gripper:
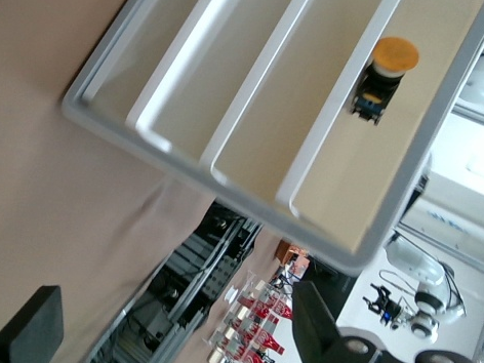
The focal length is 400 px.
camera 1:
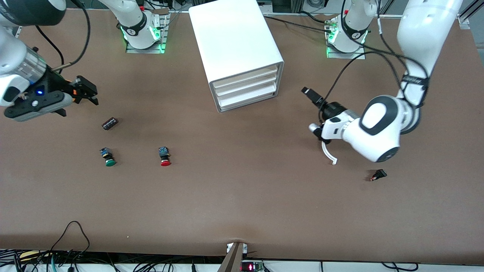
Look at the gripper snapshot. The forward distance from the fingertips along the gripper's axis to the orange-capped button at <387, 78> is 188 mm.
